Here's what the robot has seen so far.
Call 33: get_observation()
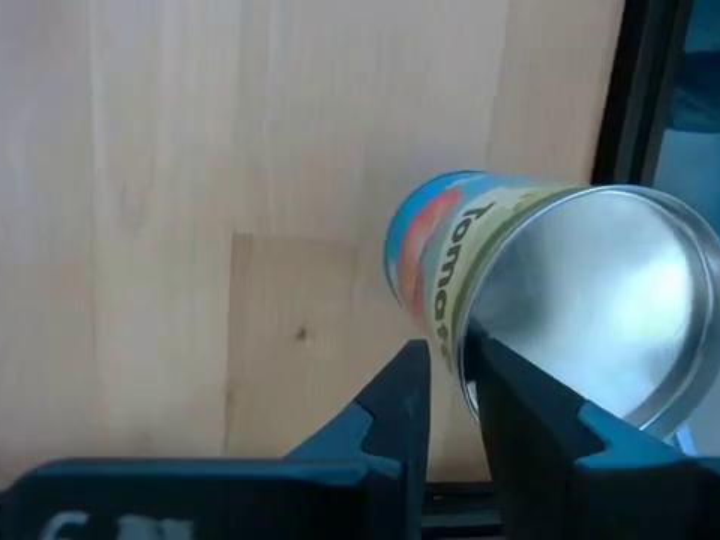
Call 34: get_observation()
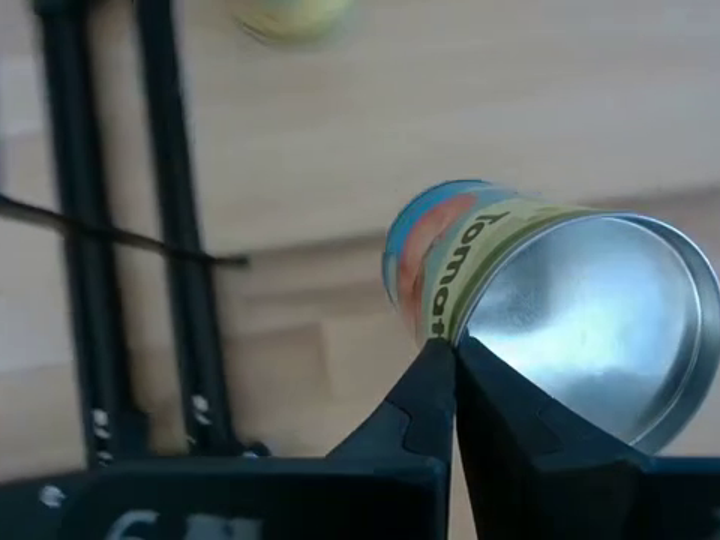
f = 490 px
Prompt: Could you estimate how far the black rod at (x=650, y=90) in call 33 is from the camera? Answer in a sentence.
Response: The scene depth at the black rod at (x=650, y=90) in call 33 is 176 millimetres.

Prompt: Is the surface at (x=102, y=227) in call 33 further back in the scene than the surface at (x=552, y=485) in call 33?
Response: yes

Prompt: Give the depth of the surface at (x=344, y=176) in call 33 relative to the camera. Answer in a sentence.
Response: The camera is separated from the surface at (x=344, y=176) in call 33 by 181 millimetres.

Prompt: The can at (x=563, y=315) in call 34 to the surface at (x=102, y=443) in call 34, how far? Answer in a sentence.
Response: The segment joining the can at (x=563, y=315) in call 34 and the surface at (x=102, y=443) in call 34 has a length of 258 millimetres.

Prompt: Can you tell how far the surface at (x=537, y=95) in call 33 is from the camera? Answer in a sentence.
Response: From the look of it, the surface at (x=537, y=95) in call 33 is 177 millimetres from the camera.

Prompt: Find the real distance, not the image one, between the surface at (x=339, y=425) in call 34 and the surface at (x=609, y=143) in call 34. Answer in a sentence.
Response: The vector from the surface at (x=339, y=425) in call 34 to the surface at (x=609, y=143) in call 34 has a length of 215 millimetres.

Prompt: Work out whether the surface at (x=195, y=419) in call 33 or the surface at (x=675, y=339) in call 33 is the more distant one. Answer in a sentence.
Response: Of the surface at (x=195, y=419) in call 33 and the surface at (x=675, y=339) in call 33, the one with the larger depth is the surface at (x=195, y=419) in call 33.

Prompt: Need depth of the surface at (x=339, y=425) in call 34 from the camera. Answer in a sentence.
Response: The surface at (x=339, y=425) in call 34 appears at a camera distance of 284 millimetres.

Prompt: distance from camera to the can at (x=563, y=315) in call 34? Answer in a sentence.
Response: The estimated depth of the can at (x=563, y=315) in call 34 from the camera is 122 millimetres.

